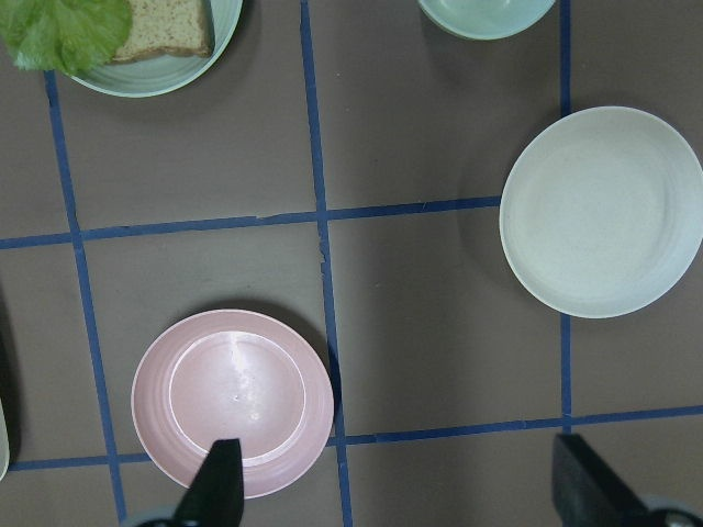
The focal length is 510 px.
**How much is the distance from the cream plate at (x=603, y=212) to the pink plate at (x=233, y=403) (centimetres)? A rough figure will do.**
43 centimetres

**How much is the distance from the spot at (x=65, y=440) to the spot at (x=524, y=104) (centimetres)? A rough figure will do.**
59 centimetres

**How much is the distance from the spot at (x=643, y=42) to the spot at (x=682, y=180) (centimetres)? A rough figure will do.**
14 centimetres

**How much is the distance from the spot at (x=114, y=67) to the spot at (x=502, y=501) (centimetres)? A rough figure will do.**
59 centimetres

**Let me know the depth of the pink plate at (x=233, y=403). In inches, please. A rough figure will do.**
21 inches

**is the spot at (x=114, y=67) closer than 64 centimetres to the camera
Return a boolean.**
true

